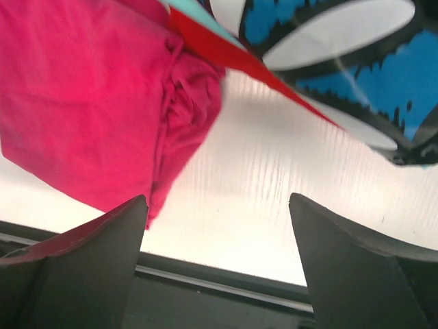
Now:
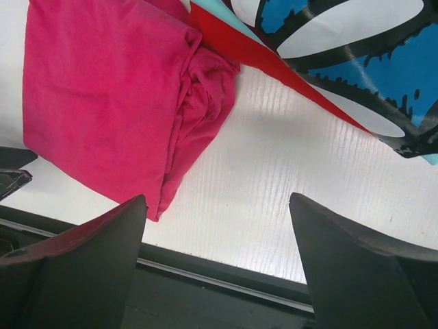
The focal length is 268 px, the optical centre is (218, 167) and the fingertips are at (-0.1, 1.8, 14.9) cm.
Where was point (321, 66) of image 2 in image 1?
[310, 77]
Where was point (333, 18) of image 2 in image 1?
[322, 27]
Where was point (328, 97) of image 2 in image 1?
[318, 108]
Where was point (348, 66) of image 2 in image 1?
[338, 78]
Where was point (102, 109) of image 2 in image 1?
[82, 118]
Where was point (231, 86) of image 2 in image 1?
[217, 92]
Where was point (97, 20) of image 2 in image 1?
[70, 24]
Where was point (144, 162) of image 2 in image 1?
[130, 172]
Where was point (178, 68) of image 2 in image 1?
[160, 75]
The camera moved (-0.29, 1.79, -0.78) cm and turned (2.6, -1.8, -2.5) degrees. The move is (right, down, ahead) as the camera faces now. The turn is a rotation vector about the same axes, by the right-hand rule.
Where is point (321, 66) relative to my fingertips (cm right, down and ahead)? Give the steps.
Same point in image 1: (310, 77)
Lens distortion: small
Corrected for the turn = (310, 77) rotated by (-2.6, 1.8, 2.5) degrees = (322, 94)
Disparity in y = 94 − 66 = 28 px
Pixels from centre = 94 − 167 = -73 px
Depth = (focal length × move down − pixels from centre × move ahead) / disparity = (268 × 1.79 − (-73) × (-0.78)) / 28 = (479.72 − 56.94) / 28 = 422.78 / 28 = 15.1 cm
Right of the camera = (x − centre x) × depth / focal length = (321 − 218) × 15.1 / 268 = 5.8 cm
Down from the camera = (y − centre y) × depth / focal length = (66 − 167) × 15.1 / 268 = -5.7 cm
From the fingertips = (right, down, depth) − fingertips = (5.8, -5.7, 15.1) − (-0.1, 1.8, 14.9) = (5.9, -7.5, 0.2) cm
If I closed now, would that point be between the fingertips? no
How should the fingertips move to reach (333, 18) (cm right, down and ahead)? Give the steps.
Same point in image 1: (322, 27)
Lens distortion: small
Corrected for the turn = (322, 27) rotated by (-2.6, 1.8, 2.5) degrees = (335, 45)
Disparity in y = 45 − 18 = 27 px
Pixels from centre = 45 − 167 = -122 px
Depth = (focal length × move down − pixels from centre × move ahead) / disparity = (268 × 1.79 − (-122) × (-0.78)) / 27 = (479.72 − 95.16) / 27 = 384.56 / 27 = 14.2 cm
Right of the camera ≈ 6.2 cm
Down from the camera ≈ -8.0 cm
From the fingertips = (right, down, depth) − fingertips = (6.2, -8.0, 14.2) − (-0.1, 1.8, 14.9) = (6.3, -9.8, -0.7) cm
If I closed now, would that point be between the fingertips? no
